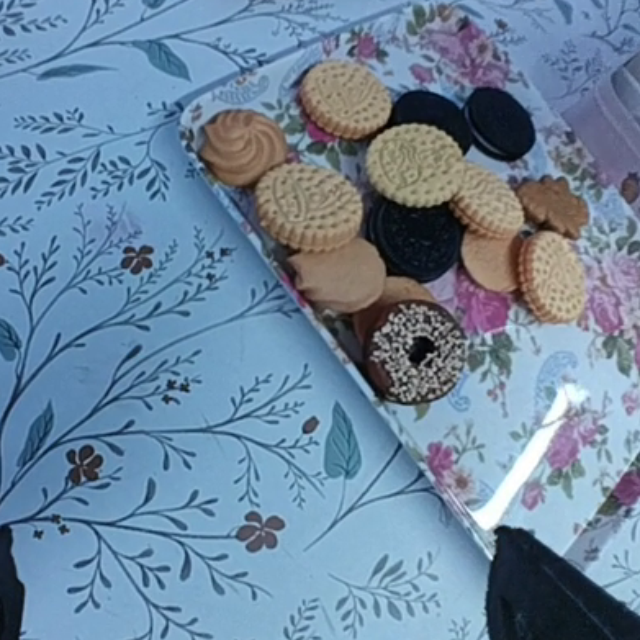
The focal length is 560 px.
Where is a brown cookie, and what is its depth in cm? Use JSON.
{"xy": [342, 280], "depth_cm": 22.7}
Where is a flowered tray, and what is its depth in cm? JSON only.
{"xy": [536, 441], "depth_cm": 24.1}
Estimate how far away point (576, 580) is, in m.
0.07
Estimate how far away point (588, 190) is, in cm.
29.6
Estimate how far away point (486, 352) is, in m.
0.25
